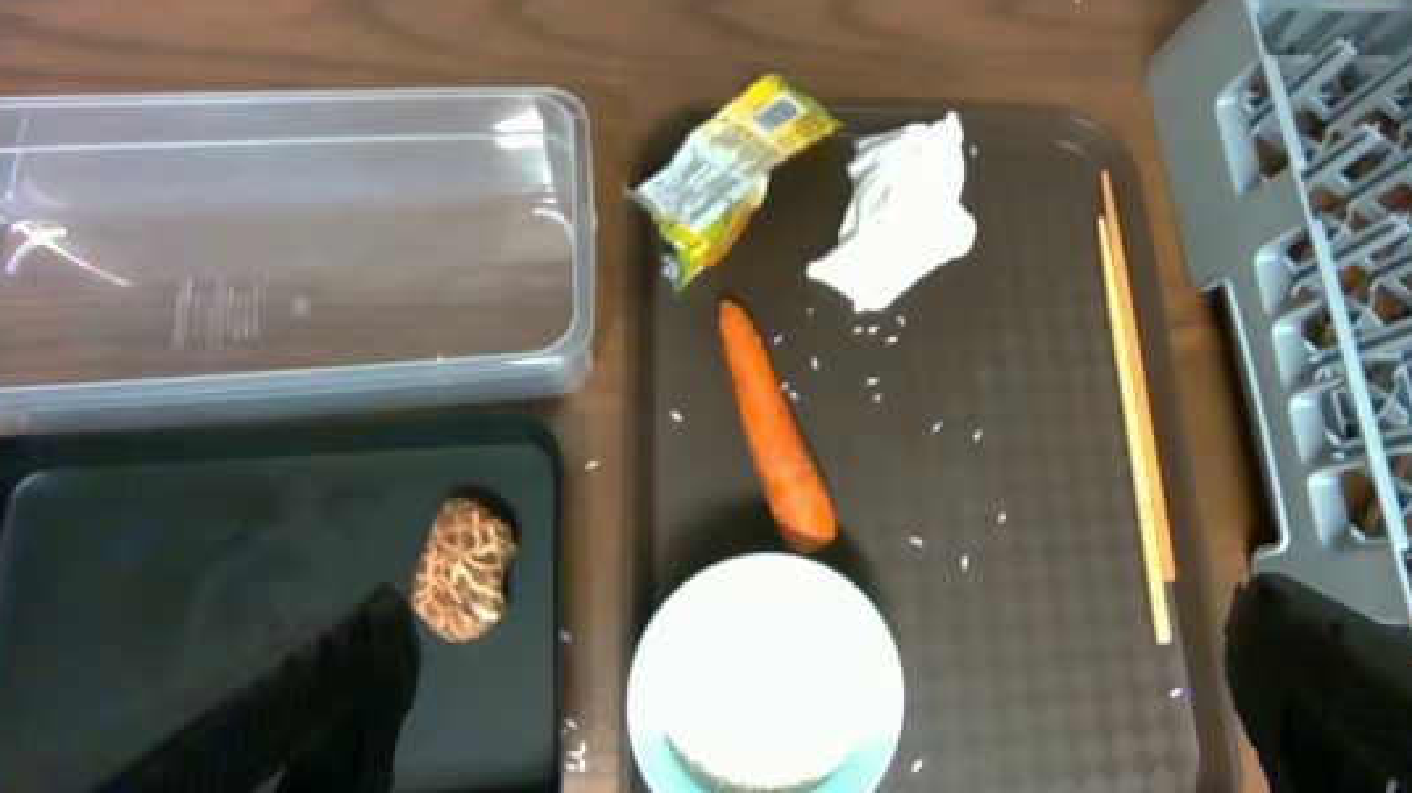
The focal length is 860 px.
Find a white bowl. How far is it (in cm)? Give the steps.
Pixel: (767, 686)
Edges: (630, 673), (902, 673)
Apparent size = 902 - 630 = 272 px
Physical size ≈ 11.8 cm
Distance from the camera = focal length × physical size / apparent size = 860 × 11.8 / 272 = 37.3 cm
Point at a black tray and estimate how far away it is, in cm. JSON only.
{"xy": [214, 583], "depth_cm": 39.6}
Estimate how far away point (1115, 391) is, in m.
0.482
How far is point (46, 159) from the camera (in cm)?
39.2
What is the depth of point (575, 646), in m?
0.407
